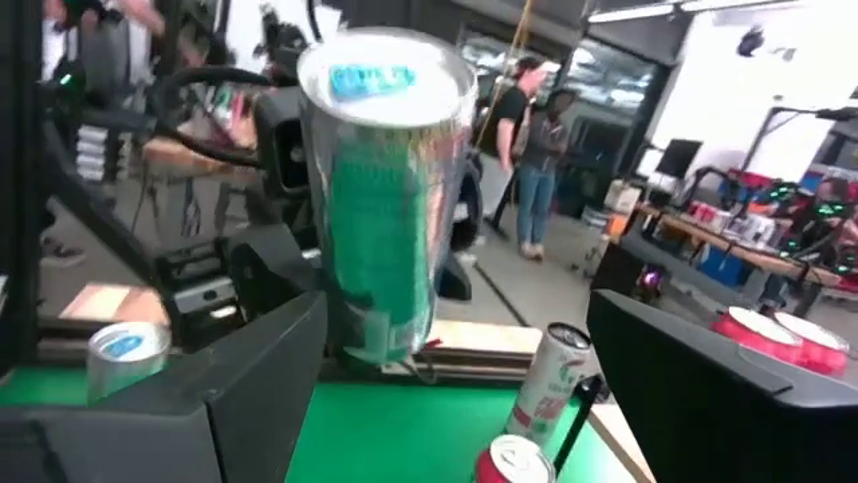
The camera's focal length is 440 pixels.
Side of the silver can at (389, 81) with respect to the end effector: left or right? The silver can at (389, 81)? left.
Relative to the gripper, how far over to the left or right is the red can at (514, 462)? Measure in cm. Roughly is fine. About 6 cm right.
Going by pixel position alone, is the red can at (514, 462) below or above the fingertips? In the frame, the red can at (514, 462) is below the fingertips.
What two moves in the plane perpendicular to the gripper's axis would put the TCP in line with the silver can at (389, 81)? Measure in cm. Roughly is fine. Shift 2 cm left and 5 cm up.
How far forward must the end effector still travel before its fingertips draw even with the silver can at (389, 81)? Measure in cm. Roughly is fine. Around 4 cm forward.
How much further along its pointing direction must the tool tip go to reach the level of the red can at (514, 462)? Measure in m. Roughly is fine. About 0.16 m, forward only.
